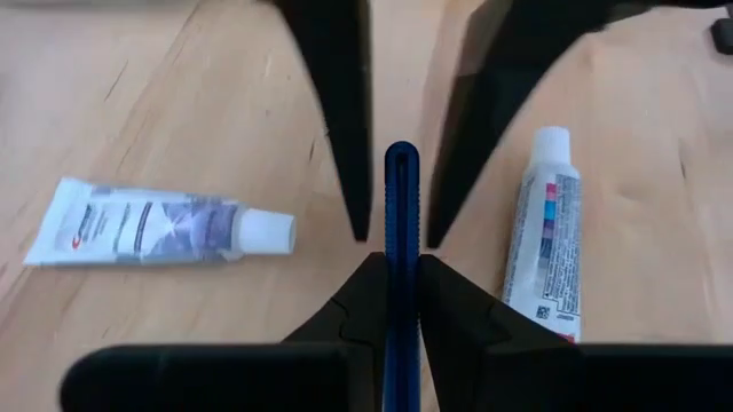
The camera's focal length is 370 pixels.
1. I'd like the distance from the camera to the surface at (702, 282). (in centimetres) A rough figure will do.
17 centimetres from the camera.
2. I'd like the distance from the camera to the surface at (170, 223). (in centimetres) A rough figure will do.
13 centimetres from the camera.
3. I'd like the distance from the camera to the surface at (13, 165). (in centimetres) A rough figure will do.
15 centimetres from the camera.
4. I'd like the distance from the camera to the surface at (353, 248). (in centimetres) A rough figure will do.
16 centimetres from the camera.
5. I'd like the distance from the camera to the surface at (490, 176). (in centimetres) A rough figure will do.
18 centimetres from the camera.
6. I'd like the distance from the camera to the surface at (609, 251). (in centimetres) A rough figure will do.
17 centimetres from the camera.
